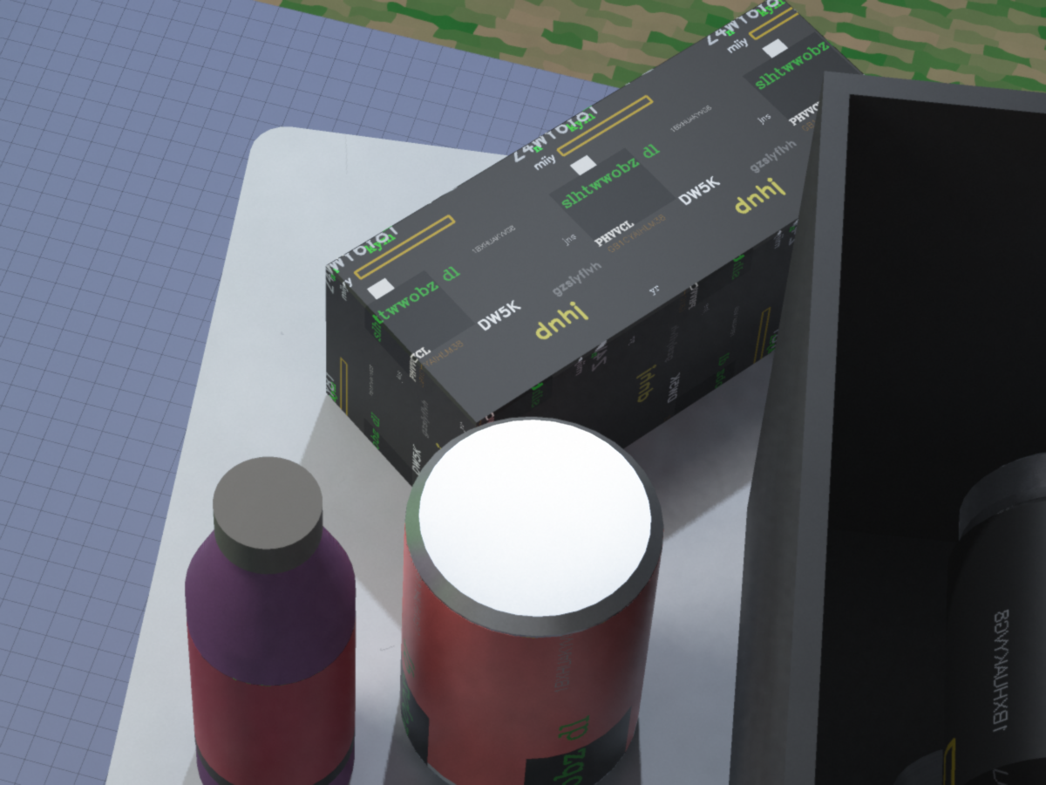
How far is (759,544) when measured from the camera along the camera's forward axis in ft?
3.41

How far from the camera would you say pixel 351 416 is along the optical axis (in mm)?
1145

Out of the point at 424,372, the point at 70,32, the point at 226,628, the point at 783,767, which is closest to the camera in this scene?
the point at 783,767

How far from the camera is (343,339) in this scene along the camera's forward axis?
111.6 centimetres

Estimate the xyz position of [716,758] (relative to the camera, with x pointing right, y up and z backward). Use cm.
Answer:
(6.0, -11.3, -108.3)

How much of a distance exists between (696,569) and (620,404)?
0.06 metres

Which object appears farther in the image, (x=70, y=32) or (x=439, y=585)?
(x=70, y=32)

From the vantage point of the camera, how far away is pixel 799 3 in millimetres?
2190

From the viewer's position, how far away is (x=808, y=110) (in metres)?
1.14

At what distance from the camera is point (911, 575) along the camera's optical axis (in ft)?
3.67

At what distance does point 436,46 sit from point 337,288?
0.562 feet

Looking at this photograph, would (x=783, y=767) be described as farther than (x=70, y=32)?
No

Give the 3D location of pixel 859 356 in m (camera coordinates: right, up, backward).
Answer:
(0.101, 0.011, -1.049)

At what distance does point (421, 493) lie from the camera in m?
1.00

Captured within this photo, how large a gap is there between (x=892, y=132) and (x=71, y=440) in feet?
1.04

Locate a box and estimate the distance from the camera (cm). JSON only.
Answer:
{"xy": [592, 256], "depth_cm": 110.0}

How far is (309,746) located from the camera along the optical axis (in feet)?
3.37

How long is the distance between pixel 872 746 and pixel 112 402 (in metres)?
0.27
